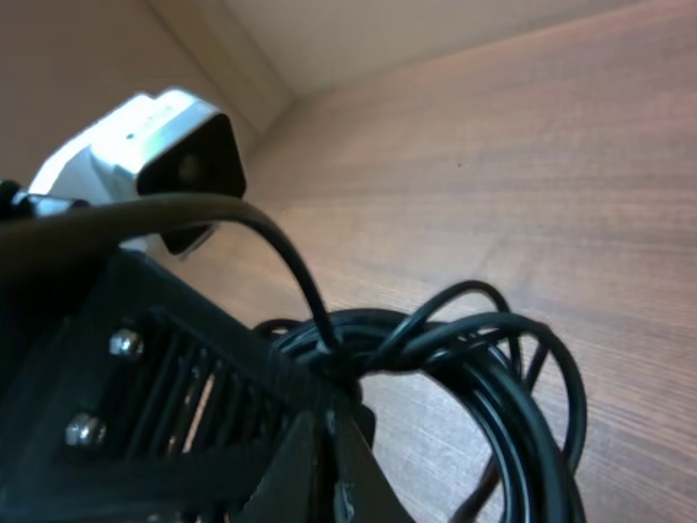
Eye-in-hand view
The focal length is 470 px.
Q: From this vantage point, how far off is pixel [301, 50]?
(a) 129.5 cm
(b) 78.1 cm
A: b
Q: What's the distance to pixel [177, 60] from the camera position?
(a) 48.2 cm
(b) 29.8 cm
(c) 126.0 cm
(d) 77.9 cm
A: d
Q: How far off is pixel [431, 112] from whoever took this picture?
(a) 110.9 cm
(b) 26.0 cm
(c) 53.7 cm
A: c
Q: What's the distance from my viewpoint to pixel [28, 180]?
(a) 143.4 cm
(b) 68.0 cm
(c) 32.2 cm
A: b
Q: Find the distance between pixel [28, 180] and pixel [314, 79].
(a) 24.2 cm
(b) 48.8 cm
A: b
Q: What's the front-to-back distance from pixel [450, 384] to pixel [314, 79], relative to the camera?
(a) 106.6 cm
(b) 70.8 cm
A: b
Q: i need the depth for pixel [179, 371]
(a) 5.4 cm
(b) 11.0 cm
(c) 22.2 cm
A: b
